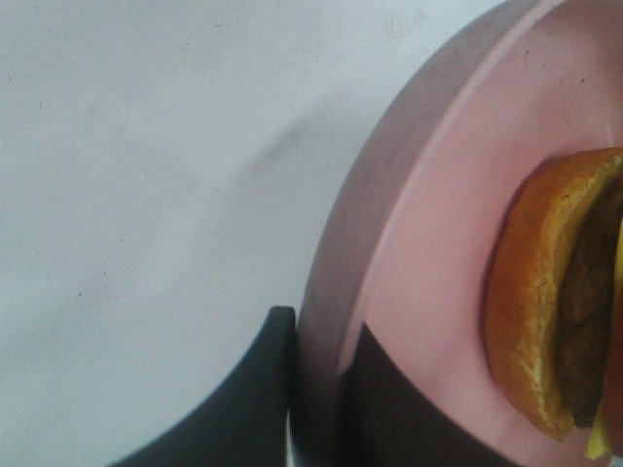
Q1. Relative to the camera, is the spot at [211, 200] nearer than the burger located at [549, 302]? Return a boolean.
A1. false

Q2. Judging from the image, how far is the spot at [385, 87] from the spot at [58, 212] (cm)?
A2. 20.5 cm

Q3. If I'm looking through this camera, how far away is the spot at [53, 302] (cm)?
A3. 19.9 cm

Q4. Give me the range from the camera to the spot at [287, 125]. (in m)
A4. 0.265 m

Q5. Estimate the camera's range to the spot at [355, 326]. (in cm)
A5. 8.4 cm

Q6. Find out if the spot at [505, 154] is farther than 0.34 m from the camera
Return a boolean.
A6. false

